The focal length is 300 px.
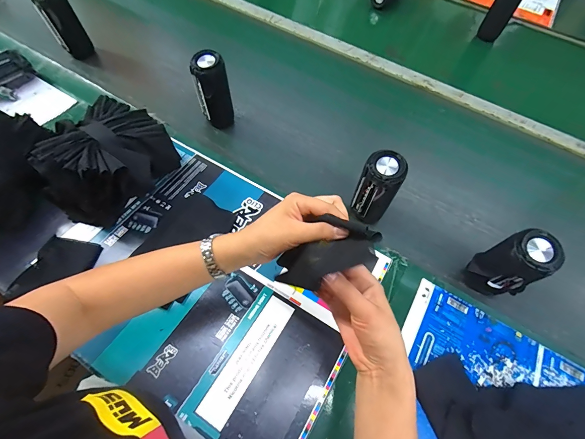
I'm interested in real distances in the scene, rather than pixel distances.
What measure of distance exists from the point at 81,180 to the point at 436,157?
2.216 ft

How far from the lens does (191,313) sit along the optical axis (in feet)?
1.489

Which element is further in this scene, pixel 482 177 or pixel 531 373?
pixel 482 177

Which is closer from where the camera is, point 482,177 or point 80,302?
point 80,302

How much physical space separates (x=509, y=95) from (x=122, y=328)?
118.5cm

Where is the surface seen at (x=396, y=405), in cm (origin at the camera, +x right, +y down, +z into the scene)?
(10.1, 18.1, 29.6)

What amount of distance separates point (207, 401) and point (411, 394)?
0.836 feet

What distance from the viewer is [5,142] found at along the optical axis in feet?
1.470

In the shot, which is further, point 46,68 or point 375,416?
point 46,68

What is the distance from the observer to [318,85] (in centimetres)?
72.2

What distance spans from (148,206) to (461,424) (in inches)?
22.72

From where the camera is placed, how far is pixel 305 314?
46.3cm

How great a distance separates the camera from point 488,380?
435 millimetres

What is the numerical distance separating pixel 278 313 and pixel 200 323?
11.6cm

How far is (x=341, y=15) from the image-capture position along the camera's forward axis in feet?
4.337

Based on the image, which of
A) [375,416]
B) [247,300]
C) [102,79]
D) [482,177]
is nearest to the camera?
[375,416]

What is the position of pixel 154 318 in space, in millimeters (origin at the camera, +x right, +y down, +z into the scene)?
(-205, 147, 451)

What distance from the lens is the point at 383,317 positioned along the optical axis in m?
0.309

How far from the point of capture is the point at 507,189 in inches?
25.08

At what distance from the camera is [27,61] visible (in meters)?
0.652

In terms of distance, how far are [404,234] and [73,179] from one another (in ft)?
1.772

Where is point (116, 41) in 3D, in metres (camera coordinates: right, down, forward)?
(-0.619, -0.625, 1.065)

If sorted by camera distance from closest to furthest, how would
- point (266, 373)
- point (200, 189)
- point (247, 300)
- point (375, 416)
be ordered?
point (375, 416)
point (266, 373)
point (247, 300)
point (200, 189)
